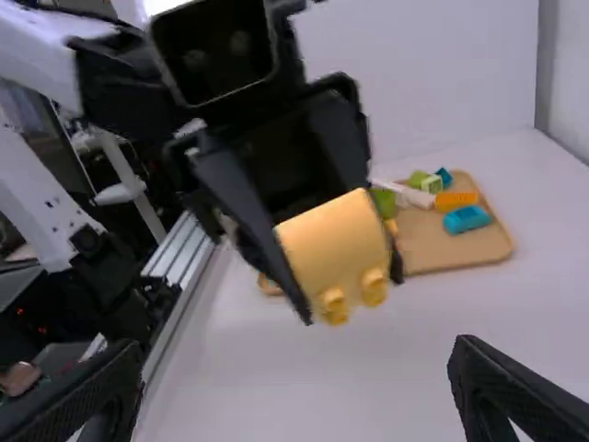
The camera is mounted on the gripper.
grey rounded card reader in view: No.
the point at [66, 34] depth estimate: 9.4 inches.
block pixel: [336, 250]
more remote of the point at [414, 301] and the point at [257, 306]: The point at [257, 306].
